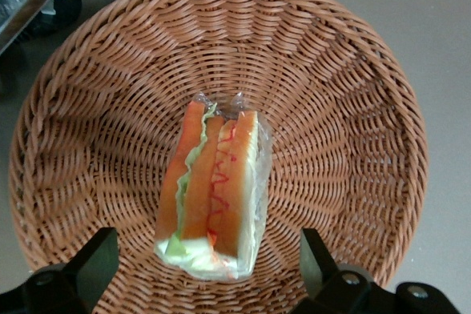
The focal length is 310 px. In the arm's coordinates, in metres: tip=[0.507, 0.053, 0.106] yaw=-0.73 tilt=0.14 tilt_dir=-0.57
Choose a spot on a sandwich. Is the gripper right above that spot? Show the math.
Sandwich: at (213, 191)
Where the gripper would land: (211, 234)
Gap right in the image ≈ 0.002 m
Gap up in the image ≈ 0.023 m
Image right, in the arm's axes = (cos(yaw), sin(yaw)) = (cos(-0.73), sin(-0.73)) = (0.745, -0.667)
Image up, in the arm's axes = (-sin(yaw), cos(yaw)) = (0.667, 0.745)
Move = gap right × image right + gap up × image up = 0.002 × (0.745, -0.667) + 0.023 × (0.667, 0.745) = (0.017, 0.016) m
New position = tip + move = (0.507, 0.053) + (0.017, 0.016) = (0.524, 0.069) m
Length of the move = √(0.017² + 0.016²) = 0.023 m
Lined up (within 0.02 m)? 0.023 ≥ 0.02, so no
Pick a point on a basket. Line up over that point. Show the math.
Basket: at (353, 123)
Where the gripper would land: (211, 234)
Gap right in the image ≈ 0.125 m
Gap up in the image ≈ 0.046 m
Image right, in the arm's axes = (cos(yaw), sin(yaw)) = (cos(-0.73), sin(-0.73)) = (0.745, -0.667)
Image up, in the arm's axes = (-sin(yaw), cos(yaw)) = (0.667, 0.745)
Move = gap right × image right + gap up × image up = 0.125 × (0.745, -0.667) + 0.046 × (0.667, 0.745) = (0.124, -0.049) m
New position = tip + move = (0.507, 0.053) + (0.124, -0.049) = (0.631, 0.004) m
Length of the move = √(0.124² + (-0.049)²) = 0.133 m
Lined up already (within 0.02 m)? 0.133 ≥ 0.02, so no
